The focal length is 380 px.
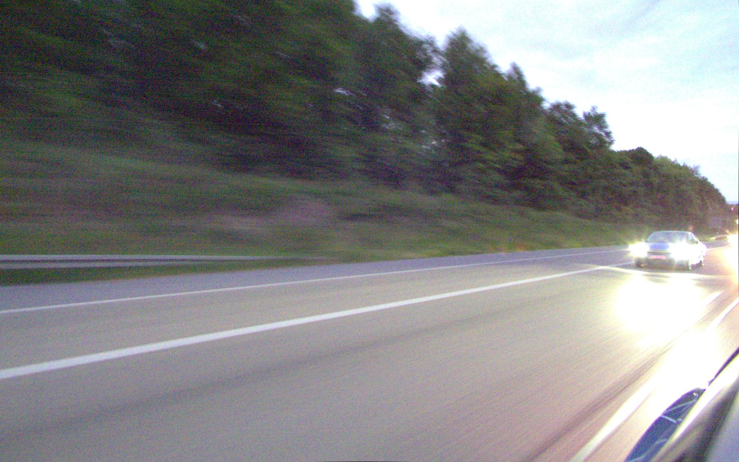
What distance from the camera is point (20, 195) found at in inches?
447

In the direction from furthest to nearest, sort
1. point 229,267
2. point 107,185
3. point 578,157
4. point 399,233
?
point 578,157, point 399,233, point 107,185, point 229,267

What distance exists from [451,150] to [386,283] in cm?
2940

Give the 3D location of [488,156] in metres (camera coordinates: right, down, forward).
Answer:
(11.37, -6.16, 35.04)

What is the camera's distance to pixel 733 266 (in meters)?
14.9

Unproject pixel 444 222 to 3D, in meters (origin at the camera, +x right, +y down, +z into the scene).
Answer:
(4.90, -0.22, 23.38)

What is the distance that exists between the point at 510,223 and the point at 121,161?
79.3 feet

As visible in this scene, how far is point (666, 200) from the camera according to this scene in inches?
2903

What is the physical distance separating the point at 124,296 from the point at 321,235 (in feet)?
31.1

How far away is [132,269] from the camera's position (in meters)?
10.5

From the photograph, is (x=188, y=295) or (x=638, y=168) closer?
(x=188, y=295)

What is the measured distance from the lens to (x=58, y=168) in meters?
13.1

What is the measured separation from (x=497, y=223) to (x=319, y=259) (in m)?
17.0

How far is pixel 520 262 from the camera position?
15976 millimetres

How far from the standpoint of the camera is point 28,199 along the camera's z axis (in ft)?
37.7

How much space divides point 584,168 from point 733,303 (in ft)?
144

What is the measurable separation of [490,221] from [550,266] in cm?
1290

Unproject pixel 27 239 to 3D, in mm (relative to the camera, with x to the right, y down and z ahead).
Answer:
(-9275, 343, 10501)

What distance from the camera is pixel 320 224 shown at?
17726 mm

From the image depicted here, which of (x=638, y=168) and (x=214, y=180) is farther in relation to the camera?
(x=638, y=168)

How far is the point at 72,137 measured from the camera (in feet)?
54.5

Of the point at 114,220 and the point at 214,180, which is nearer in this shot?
the point at 114,220

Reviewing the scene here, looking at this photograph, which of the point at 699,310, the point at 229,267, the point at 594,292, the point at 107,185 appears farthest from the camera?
the point at 107,185
